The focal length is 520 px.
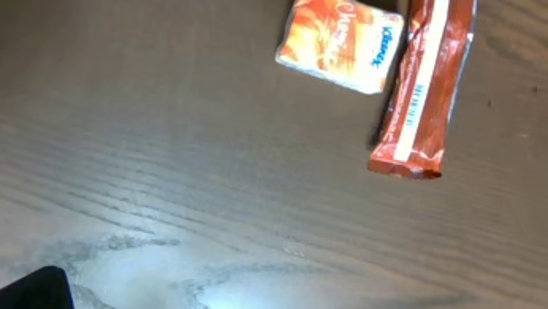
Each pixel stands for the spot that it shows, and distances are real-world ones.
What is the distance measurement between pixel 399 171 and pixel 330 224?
0.210ft

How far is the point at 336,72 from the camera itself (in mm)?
332

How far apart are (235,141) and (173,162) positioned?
44 millimetres

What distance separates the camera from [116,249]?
0.367 m

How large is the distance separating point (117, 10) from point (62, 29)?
0.038 metres

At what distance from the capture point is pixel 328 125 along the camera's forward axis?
364 mm

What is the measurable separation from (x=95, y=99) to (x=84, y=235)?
93 mm

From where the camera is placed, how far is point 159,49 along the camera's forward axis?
0.351 metres

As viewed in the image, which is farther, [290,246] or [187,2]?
[290,246]

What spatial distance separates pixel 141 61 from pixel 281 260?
170 millimetres

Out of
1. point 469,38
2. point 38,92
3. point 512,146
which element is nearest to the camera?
point 469,38

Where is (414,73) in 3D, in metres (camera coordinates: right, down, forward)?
(0.095, -0.055, 0.339)

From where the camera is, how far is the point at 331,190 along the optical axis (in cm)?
37.1

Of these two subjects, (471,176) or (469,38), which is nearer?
(469,38)

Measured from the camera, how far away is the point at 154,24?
0.348 metres

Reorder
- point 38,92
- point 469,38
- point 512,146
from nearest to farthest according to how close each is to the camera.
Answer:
point 469,38
point 38,92
point 512,146

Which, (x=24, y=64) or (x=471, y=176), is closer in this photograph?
(x=24, y=64)

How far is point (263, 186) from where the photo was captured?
36.7 centimetres

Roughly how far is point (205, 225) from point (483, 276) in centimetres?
21.3

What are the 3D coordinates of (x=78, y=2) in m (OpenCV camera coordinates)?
(-0.129, -0.101, 0.344)

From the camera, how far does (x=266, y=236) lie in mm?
372

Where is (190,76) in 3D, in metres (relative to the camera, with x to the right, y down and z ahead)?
(-0.056, -0.054, 0.354)

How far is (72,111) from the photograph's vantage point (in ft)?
1.158
